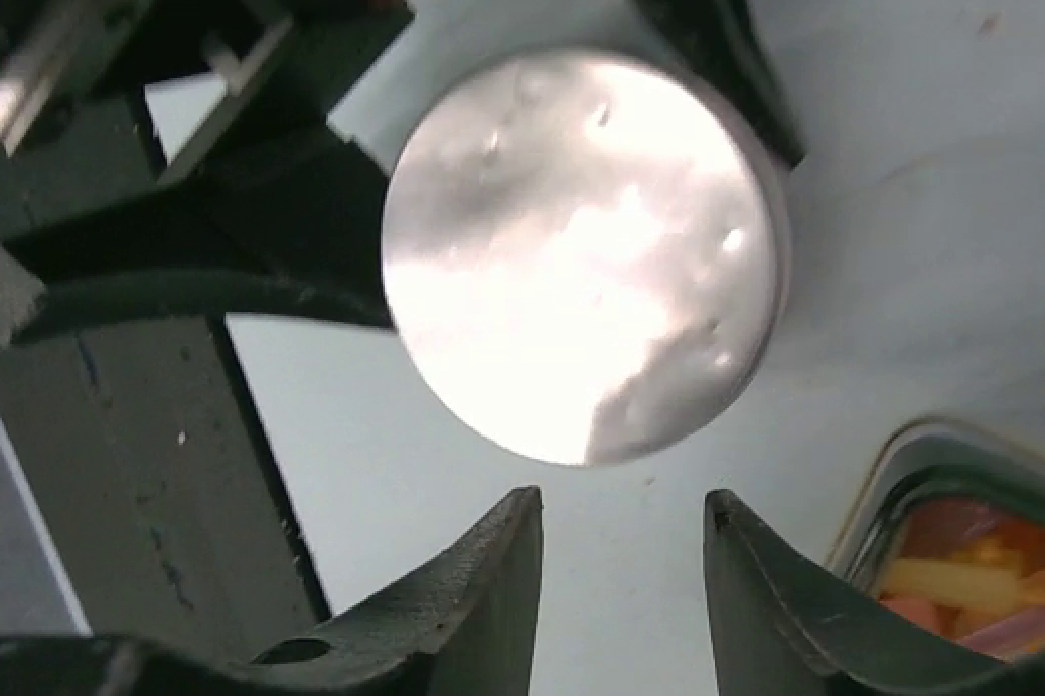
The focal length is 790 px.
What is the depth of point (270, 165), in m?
0.177
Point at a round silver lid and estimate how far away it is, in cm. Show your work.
Location: (584, 238)
Opposite edges: (584, 51), (584, 463)
Size in pixels = 463 - 51 = 412 px
True size: about 7.8 cm
Distance from the camera = focal length * true size / size in pixels = 790 * 7.8 / 412 = 15.0 cm
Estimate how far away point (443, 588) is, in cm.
9.6
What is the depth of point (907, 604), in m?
0.176
